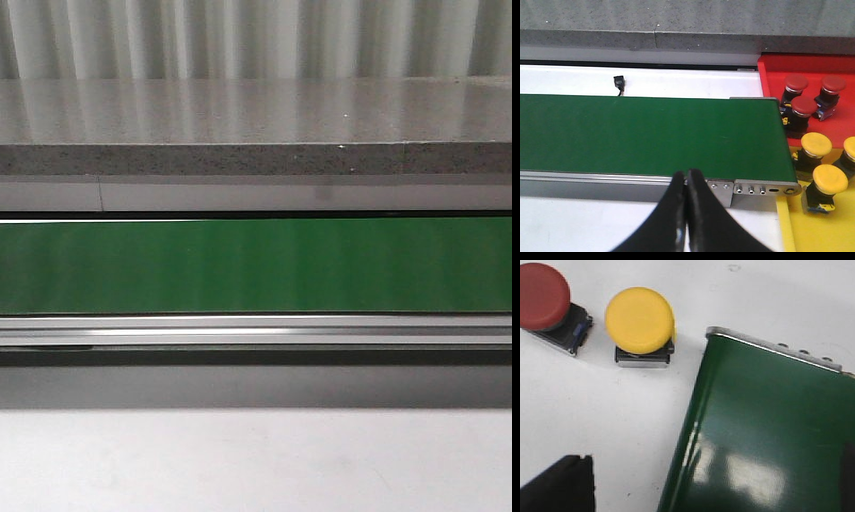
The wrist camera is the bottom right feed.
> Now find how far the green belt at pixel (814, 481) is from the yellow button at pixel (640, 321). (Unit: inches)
Roughly 5.3 inches.
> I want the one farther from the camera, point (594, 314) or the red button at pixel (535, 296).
Point (594, 314).
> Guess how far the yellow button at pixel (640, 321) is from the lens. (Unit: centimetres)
Roughly 24.8 centimetres.
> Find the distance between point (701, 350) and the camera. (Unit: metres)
Roughly 0.323 metres.
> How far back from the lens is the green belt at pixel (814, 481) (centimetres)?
Roughly 24.5 centimetres.
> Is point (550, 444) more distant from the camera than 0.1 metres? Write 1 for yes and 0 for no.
1
